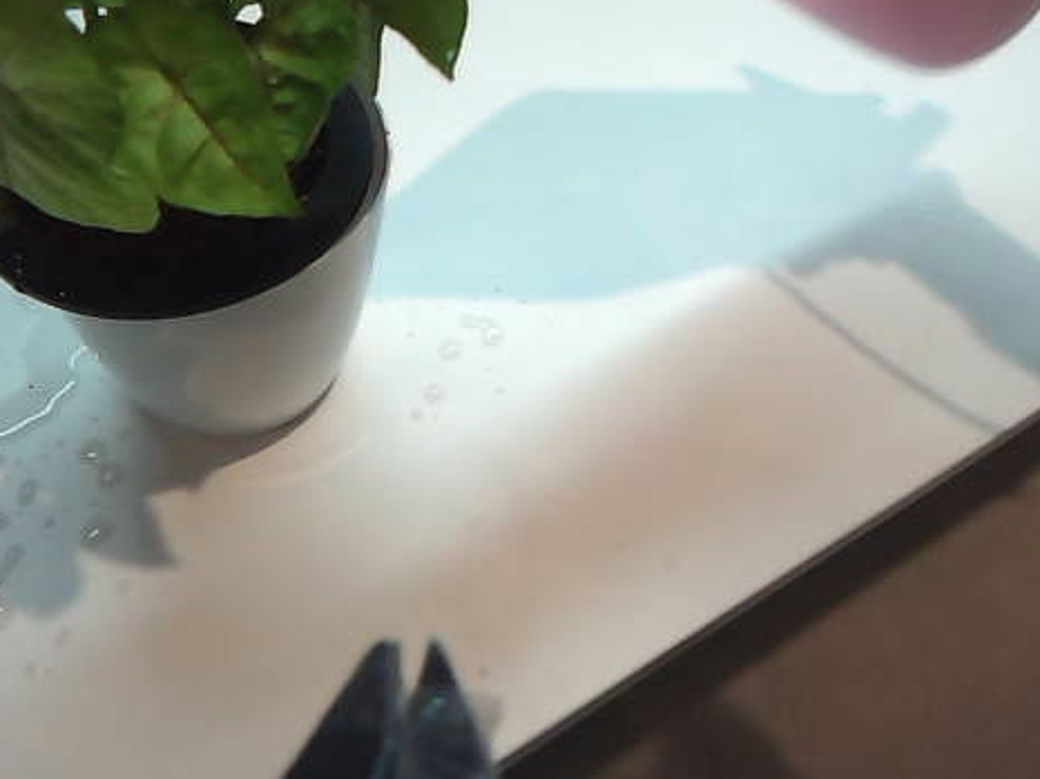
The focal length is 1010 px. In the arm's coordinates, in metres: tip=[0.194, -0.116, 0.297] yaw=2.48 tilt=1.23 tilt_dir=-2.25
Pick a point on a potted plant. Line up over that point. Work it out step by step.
Potted plant: pixel (157, 119)
Spot straight below the gripper: below the picture
Gap right in the picture ≈ -0.072 m
Gap up in the picture ≈ 0.149 m
Picture right, in the arm's axes = (cos(yaw), sin(yaw)) = (cos(2.48), sin(2.48)) = (-0.789, 0.614)
Picture up, in the arm's axes = (-sin(yaw), cos(yaw)) = (-0.614, -0.789)
Move = gap right * picture right + gap up * picture up = -0.072 * (-0.789, 0.614) + 0.149 * (-0.614, -0.789) = (-0.035, -0.162) m
Target = tip + move = (0.194, -0.116) + (-0.035, -0.162) = (0.159, -0.278) m
Distance to move = sqrt((-0.035)^2 + (-0.162)^2) = 0.166 m
Already lined up (within 0.02 m)? 0.166 >= 0.02, so no
